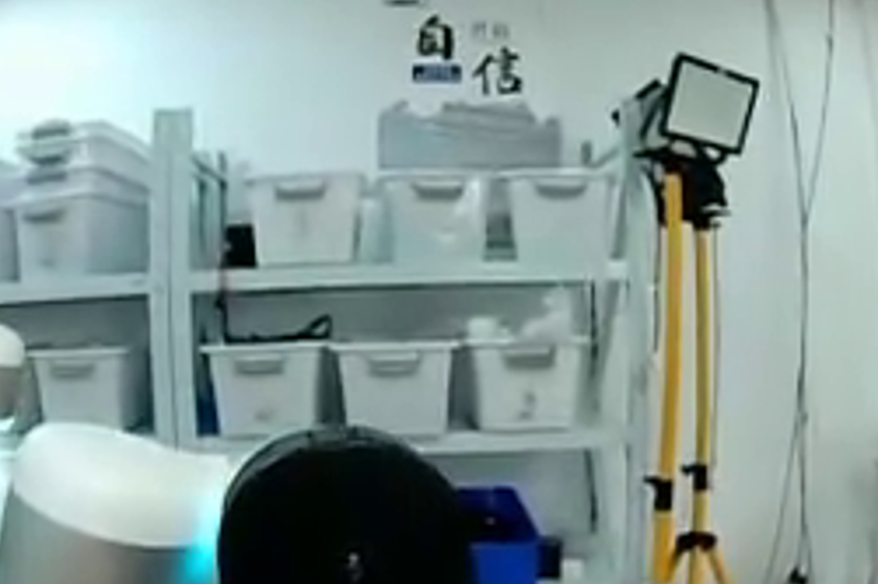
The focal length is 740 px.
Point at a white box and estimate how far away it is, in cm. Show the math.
Location: (390, 379)
Endpoints: (344, 389), (445, 389)
Size in the image = 445 - 344 = 101 px
Real size ≈ 23.8 cm
Depth = focal length · real size / size in the image = 740 · 23.8 / 101 = 174.4 cm
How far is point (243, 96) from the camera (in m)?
2.24
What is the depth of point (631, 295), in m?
1.78
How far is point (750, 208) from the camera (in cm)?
234.0
